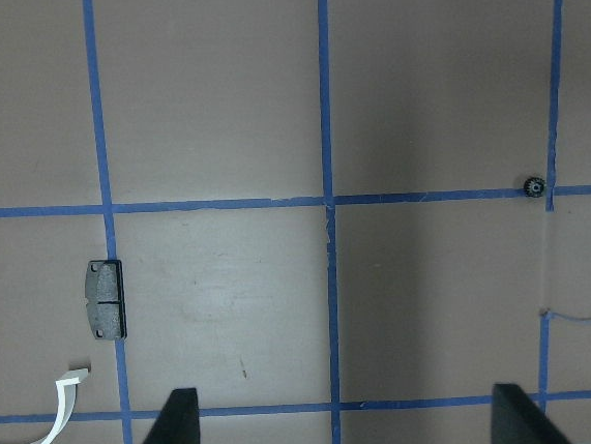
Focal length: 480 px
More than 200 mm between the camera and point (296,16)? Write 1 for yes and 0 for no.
1
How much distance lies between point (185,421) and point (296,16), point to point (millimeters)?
Best guess: 452 mm.
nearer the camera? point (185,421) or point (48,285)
Point (185,421) is in front.
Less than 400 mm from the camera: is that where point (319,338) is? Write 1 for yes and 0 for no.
0
